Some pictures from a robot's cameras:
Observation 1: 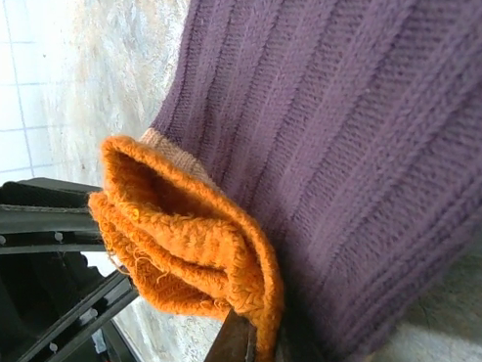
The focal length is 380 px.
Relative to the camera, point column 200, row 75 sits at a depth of 10.4 cm.
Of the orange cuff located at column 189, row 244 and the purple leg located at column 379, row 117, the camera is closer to the purple leg.
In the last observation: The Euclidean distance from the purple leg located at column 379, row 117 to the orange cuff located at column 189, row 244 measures 5.2 cm.
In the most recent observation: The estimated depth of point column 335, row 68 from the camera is 6.8 cm.
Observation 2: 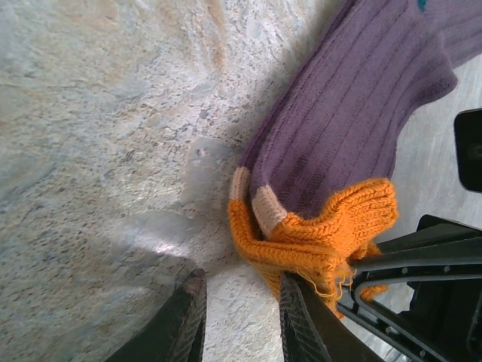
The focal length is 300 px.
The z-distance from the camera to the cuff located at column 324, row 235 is 8.4 cm.
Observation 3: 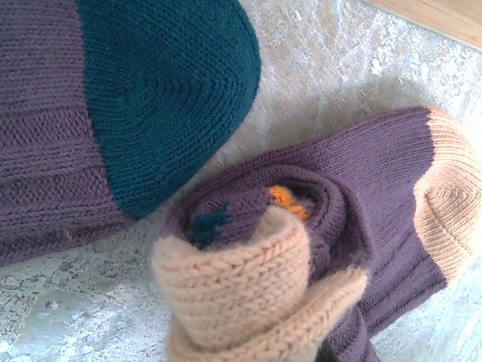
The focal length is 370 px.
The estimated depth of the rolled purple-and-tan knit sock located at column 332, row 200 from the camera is 9.9 cm.
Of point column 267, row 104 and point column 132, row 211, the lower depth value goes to point column 132, row 211.
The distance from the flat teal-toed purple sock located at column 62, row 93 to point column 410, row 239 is 12.9 cm.
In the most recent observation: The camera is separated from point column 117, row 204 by 8.8 cm.
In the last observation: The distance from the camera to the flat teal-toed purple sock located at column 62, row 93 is 8.0 cm.
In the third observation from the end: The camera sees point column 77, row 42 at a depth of 28.2 cm.
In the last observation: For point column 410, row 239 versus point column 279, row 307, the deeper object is point column 410, row 239.
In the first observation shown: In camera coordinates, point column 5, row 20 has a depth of 59.3 cm.
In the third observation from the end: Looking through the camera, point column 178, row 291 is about 10.2 cm away.
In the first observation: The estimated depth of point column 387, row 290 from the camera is 6.6 cm.
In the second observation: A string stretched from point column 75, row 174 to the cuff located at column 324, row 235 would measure 6.7 cm.
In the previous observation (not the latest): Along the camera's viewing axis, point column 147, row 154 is 8.0 cm out.
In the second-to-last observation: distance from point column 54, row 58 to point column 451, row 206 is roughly 32.3 cm
